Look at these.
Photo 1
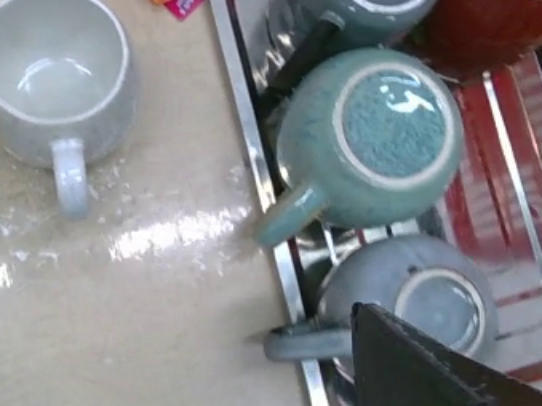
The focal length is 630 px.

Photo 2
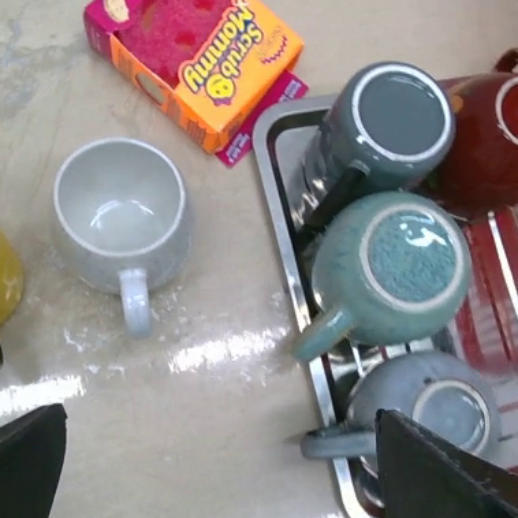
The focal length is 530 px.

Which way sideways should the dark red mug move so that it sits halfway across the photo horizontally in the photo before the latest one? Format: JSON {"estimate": "left"}
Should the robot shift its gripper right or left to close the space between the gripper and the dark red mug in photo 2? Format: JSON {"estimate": "right"}
